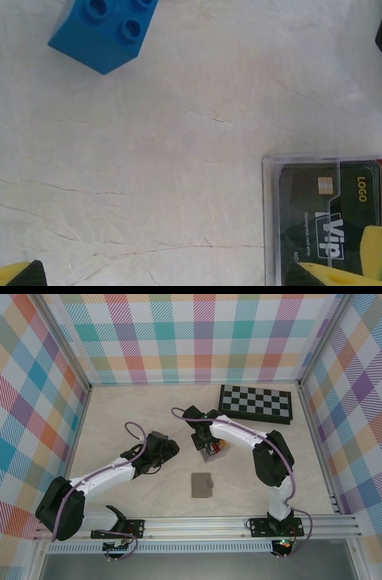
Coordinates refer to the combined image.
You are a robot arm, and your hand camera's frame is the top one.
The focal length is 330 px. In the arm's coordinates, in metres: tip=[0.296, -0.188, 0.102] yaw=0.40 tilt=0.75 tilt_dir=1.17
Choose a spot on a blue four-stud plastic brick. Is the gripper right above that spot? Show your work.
Blue four-stud plastic brick: pixel (104, 12)
Going straight down, the gripper lands at: (68, 233)
Error right in the picture ≈ -0.002 m
Error up in the picture ≈ 0.093 m
Picture right, in the arm's axes = (cos(yaw), sin(yaw)) = (cos(0.40), sin(0.40)) = (0.921, 0.389)
Picture up, in the arm's axes = (-sin(yaw), cos(yaw)) = (-0.389, 0.921)
Move = error right × picture right + error up × picture up = -0.002 × (0.921, 0.389) + 0.093 × (-0.389, 0.921) = (-0.038, 0.085) m
Goal = tip + move = (0.296, -0.188) + (-0.038, 0.085) = (0.258, -0.103) m
Length of the move = √((-0.038)² + 0.085²) = 0.093 m
Lined up (within 0.02 m)? 0.093 ≥ 0.02, so no
